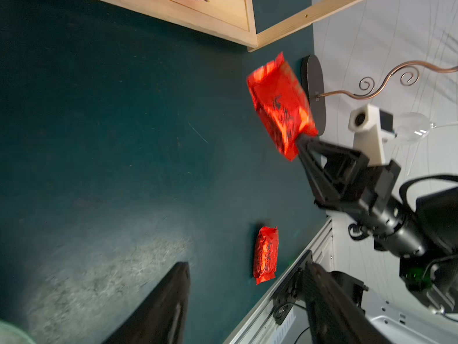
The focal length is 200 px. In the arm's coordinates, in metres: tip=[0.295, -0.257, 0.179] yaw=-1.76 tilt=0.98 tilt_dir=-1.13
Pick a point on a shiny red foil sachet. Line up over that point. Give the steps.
Shiny red foil sachet: at (265, 258)
Going straight down, the gripper lands at: (123, 221)
Error right in the picture ≈ 0.222 m
Error up in the picture ≈ -0.098 m
Picture right, in the arm's axes = (cos(yaw), sin(yaw)) = (cos(-1.76), sin(-1.76)) = (-0.188, -0.982)
Picture up, in the arm's axes = (-sin(yaw), cos(yaw)) = (0.982, -0.188)
Move = error right × picture right + error up × picture up = 0.222 × (-0.188, -0.982) + (-0.098) × (0.982, -0.188) = (-0.138, -0.200) m
Target = tip + move = (0.295, -0.257) + (-0.138, -0.200) = (0.157, -0.457) m
Distance to move = √((-0.138)² + (-0.200)²) = 0.243 m
Lined up before moving (within 0.02 m)? 0.243 ≥ 0.02, so no
